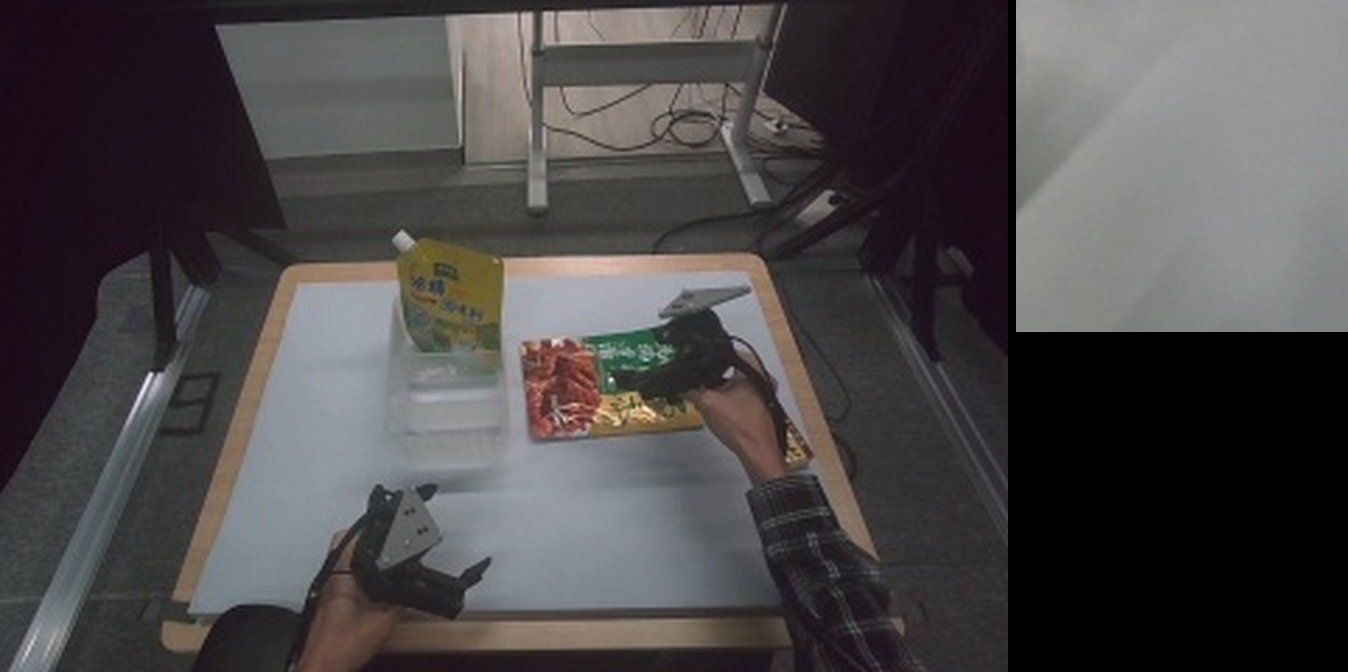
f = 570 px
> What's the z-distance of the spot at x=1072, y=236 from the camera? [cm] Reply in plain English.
Depth: 16.0 cm.
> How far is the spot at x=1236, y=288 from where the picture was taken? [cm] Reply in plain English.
Roughly 14.7 cm.
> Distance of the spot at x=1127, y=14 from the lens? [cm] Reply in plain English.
Roughly 21.7 cm.
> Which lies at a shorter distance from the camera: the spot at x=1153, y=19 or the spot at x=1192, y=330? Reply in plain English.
The spot at x=1192, y=330 is closest.
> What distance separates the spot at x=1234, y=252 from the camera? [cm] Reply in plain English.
It's roughly 15.3 cm from the lens.
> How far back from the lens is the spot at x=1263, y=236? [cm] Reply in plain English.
Its depth is about 15.5 cm.
